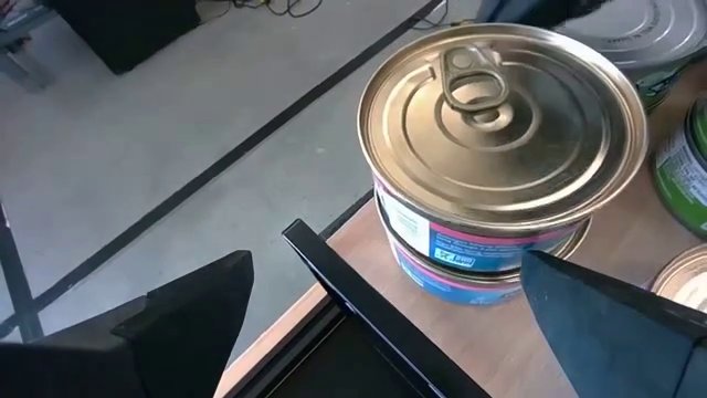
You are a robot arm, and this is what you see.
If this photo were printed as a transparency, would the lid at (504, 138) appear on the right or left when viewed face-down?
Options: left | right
left
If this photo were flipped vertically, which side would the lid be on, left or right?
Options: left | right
right
